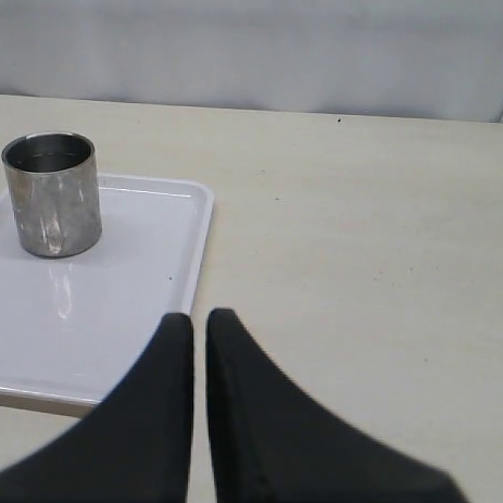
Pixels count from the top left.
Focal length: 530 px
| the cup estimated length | 10.5cm |
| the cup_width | 6.7cm |
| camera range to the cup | 40.7cm |
